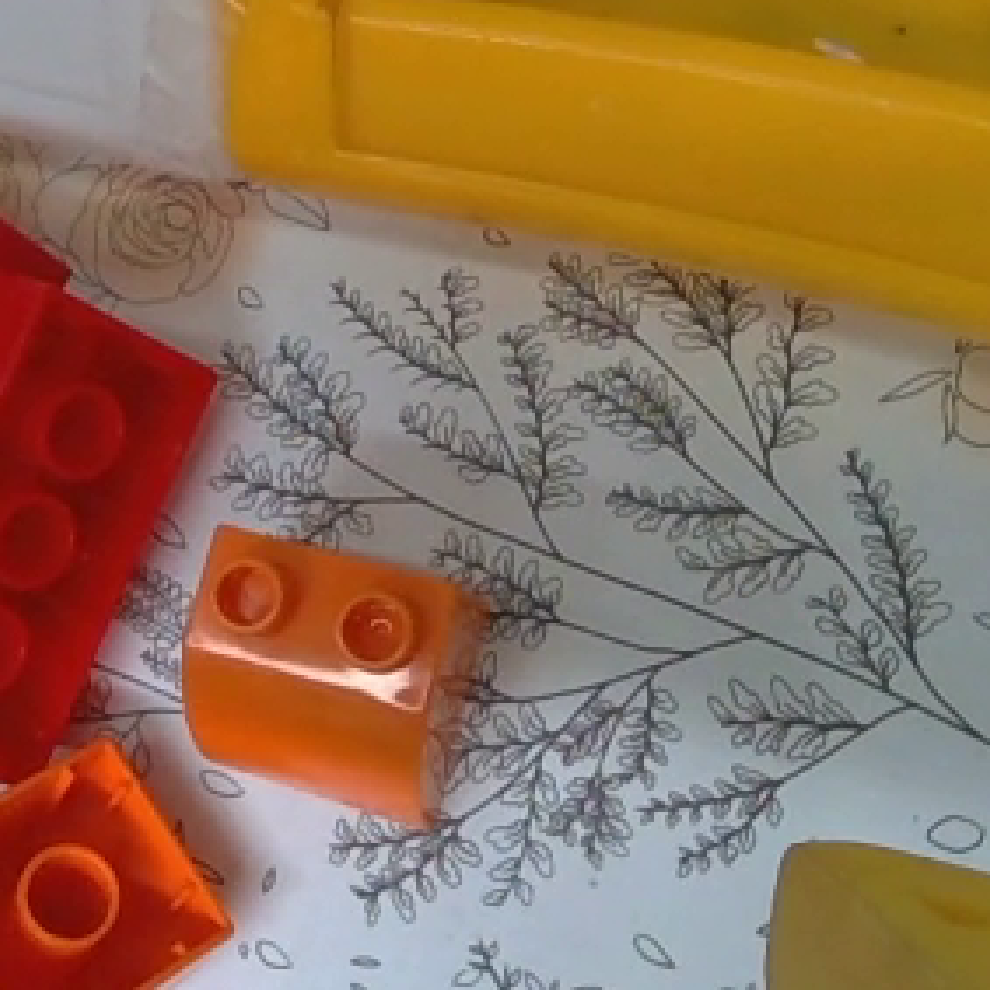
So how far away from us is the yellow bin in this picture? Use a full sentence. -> In camera coordinates, the yellow bin has a depth of 7.3in.
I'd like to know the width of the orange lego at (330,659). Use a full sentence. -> The real width of the orange lego at (330,659) is roughly 1.3in.
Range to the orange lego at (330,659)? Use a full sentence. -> The picture puts the orange lego at (330,659) at a depth of 6.3in.
